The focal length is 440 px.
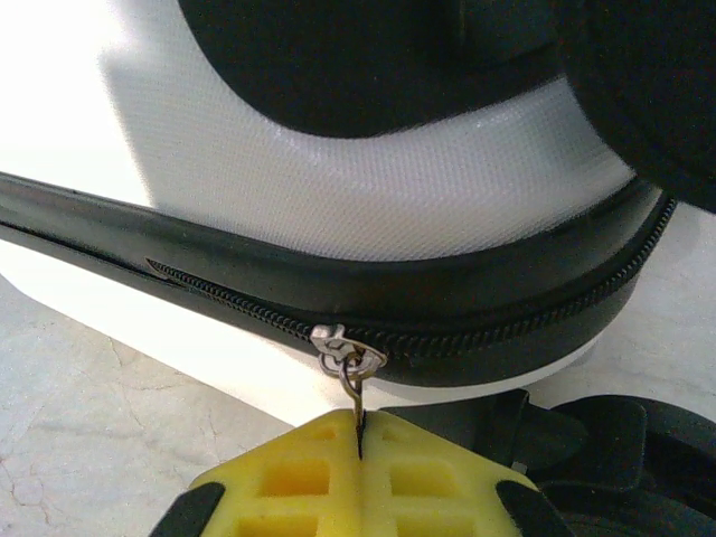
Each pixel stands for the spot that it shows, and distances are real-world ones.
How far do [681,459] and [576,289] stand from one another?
87mm

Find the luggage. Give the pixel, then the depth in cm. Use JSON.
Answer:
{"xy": [369, 190], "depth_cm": 6.7}

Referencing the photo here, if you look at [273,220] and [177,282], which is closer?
[273,220]

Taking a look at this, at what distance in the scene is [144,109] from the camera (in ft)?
0.250

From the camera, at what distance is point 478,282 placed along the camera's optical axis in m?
0.072

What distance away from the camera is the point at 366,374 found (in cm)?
8.5

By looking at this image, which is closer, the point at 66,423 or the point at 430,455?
the point at 430,455

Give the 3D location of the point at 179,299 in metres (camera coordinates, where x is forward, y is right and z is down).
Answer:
(0.114, -0.045, 0.008)

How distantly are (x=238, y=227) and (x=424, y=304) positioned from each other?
0.124 feet

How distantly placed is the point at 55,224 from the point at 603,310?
0.454ft

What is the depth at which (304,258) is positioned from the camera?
0.079m

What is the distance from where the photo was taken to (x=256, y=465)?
6.9cm

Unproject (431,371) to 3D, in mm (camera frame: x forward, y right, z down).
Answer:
(86, 15, 20)

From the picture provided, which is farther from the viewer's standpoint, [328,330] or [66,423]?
[66,423]

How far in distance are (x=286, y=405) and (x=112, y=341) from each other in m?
0.170

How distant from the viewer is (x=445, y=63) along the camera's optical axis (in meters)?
0.060

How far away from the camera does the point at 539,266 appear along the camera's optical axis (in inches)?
2.85

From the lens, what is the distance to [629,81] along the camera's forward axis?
0.153ft
